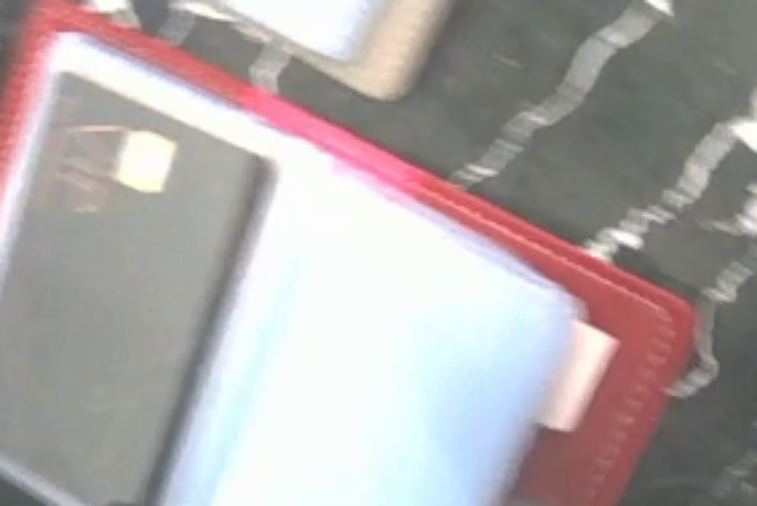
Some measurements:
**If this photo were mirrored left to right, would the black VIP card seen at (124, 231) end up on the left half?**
no

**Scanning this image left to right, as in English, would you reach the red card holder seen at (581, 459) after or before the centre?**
after

